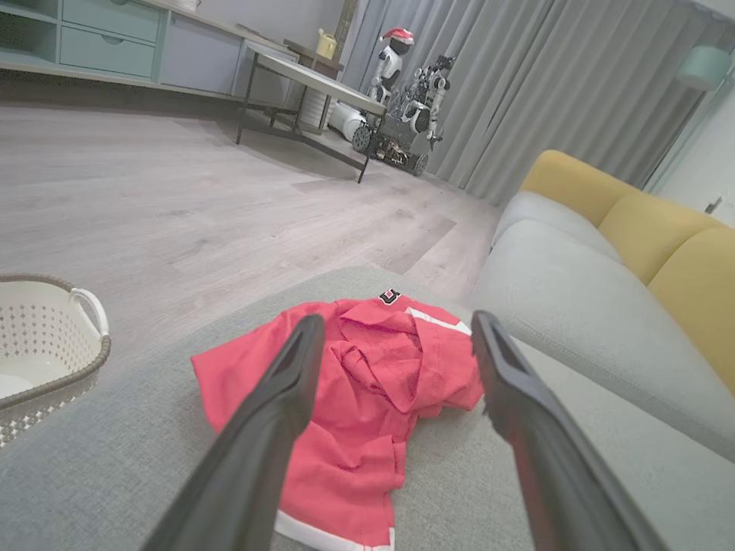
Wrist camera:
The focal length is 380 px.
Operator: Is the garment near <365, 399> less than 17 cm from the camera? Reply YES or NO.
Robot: NO.
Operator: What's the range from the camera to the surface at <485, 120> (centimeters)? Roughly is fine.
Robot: 346 cm.
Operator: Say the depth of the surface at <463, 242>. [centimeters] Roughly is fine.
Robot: 212 cm.
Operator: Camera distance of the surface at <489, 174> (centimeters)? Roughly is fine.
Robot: 359 cm.
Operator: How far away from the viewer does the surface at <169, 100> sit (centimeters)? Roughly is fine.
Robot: 234 cm.
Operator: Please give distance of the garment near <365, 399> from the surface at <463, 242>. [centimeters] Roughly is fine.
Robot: 196 cm.
